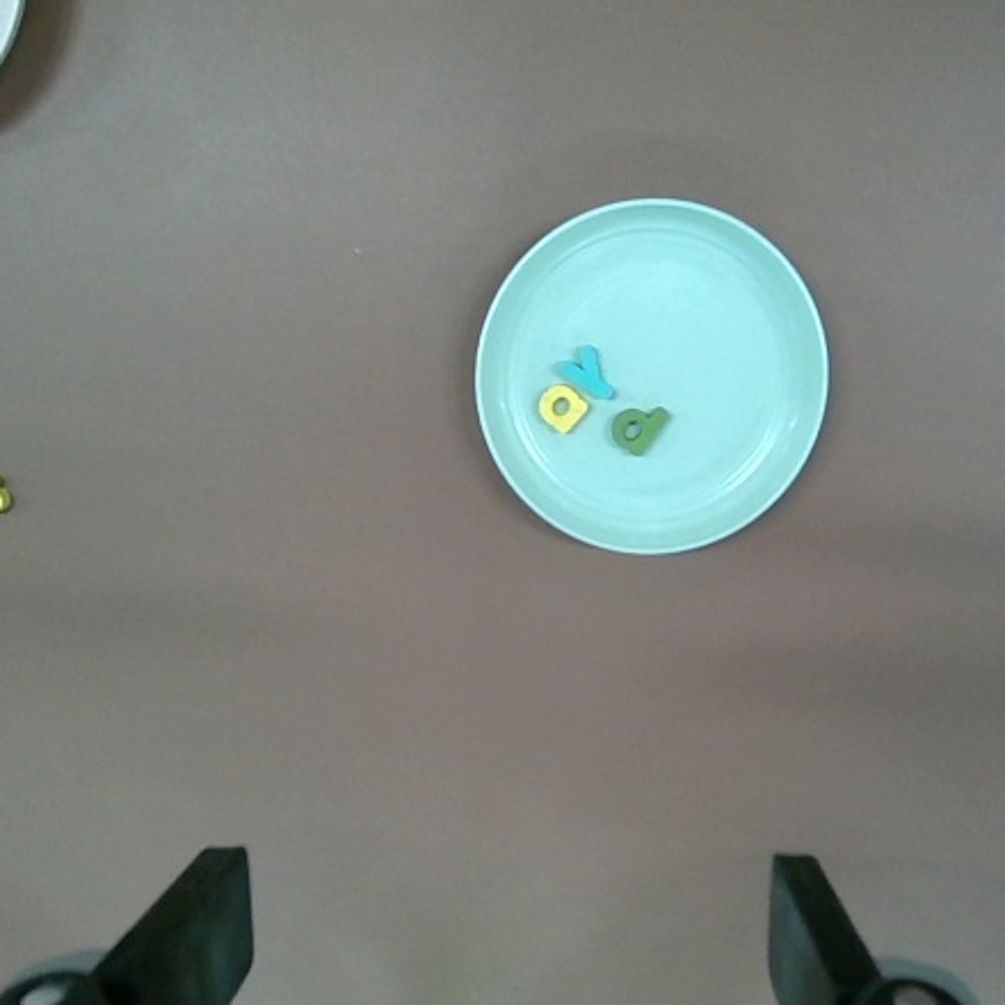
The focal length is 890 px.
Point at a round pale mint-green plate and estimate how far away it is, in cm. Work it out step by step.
Position in the image: (700, 318)
Endpoints: (652, 199), (652, 553)
Apparent size = 553 - 199 = 354 px
Actual size ~ 19.9 cm
Depth = focal length * actual size / apparent size = 890 * 19.9 / 354 = 50.0 cm
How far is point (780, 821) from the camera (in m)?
0.602
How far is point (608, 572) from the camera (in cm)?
55.7
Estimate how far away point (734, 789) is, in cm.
59.6
